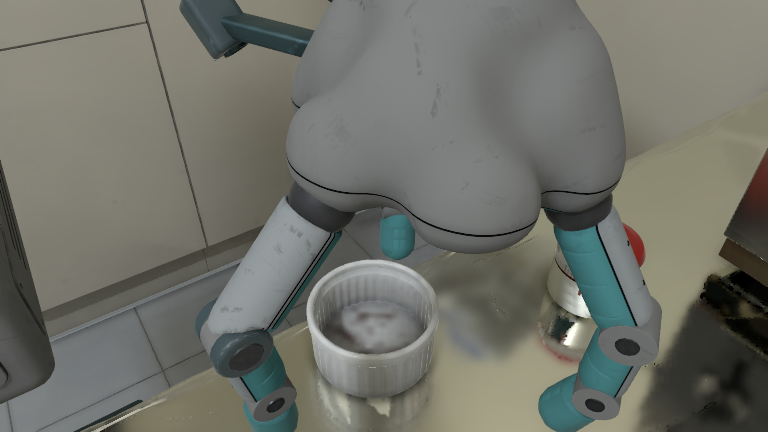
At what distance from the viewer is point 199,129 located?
121.3 cm

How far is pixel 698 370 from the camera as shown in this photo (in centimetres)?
38.4

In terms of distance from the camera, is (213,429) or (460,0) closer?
(460,0)

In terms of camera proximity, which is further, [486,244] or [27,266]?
[27,266]

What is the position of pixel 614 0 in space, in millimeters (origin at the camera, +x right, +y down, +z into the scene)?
(389, -363, 921)

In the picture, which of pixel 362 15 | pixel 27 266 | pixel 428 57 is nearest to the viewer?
pixel 428 57

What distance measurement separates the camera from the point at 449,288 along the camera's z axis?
0.45m

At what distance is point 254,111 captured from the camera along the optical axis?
127.0 cm

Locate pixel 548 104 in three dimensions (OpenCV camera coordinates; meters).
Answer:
(0.047, -0.032, 0.155)

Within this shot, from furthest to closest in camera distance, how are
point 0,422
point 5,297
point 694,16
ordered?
point 0,422, point 694,16, point 5,297

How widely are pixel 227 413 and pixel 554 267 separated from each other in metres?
0.26

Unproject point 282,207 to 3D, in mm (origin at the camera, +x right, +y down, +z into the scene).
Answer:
(-33, -3, 180)

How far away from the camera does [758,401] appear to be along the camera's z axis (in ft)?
1.20

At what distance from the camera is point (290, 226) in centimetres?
17.7

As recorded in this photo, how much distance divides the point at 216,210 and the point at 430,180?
1276mm

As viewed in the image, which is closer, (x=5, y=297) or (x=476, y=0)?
(x=476, y=0)

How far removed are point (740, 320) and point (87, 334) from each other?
1.40 metres

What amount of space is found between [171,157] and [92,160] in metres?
0.16

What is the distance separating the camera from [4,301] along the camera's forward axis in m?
0.26

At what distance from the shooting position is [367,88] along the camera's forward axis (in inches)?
5.89

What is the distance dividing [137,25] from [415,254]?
0.93 meters

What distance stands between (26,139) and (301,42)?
104.3 centimetres

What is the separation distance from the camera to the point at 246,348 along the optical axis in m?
0.19
